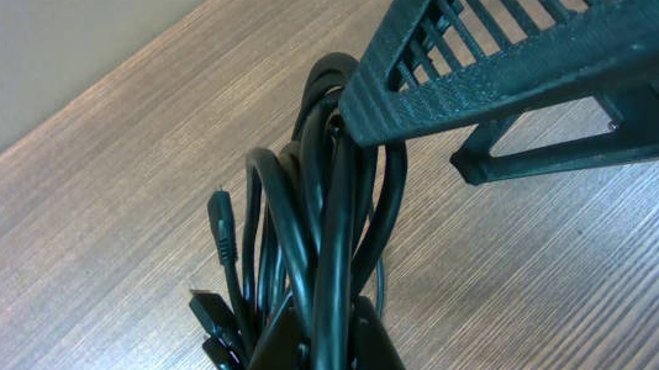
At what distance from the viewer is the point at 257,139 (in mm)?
397

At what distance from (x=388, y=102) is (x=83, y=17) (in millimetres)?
462

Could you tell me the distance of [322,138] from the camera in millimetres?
96

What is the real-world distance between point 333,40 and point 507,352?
336mm

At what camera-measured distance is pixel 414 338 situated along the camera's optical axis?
300 millimetres

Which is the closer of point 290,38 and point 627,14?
point 627,14

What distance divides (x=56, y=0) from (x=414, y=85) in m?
0.457

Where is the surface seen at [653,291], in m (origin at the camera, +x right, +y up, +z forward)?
(0.232, -0.076, 0.284)

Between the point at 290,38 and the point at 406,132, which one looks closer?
the point at 406,132

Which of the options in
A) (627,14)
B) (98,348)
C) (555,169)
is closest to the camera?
(627,14)

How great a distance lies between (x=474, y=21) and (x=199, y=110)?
30.2 cm

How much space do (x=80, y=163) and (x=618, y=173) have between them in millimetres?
513

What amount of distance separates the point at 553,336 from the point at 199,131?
361mm

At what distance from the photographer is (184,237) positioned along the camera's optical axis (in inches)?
14.54

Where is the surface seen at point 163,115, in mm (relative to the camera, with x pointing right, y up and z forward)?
(-180, 76, 432)

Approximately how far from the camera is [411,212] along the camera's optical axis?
33.9cm

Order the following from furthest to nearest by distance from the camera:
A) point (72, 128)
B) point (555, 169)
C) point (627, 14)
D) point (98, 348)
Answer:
1. point (72, 128)
2. point (98, 348)
3. point (555, 169)
4. point (627, 14)

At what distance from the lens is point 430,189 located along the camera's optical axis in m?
0.344

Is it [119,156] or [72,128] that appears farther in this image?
[72,128]

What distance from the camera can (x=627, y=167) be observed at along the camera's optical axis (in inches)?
12.62

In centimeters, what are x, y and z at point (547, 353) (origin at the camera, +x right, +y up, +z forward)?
(15.3, -11.8, 28.1)

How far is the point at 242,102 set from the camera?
0.419 meters

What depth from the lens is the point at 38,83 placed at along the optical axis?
1.430 ft
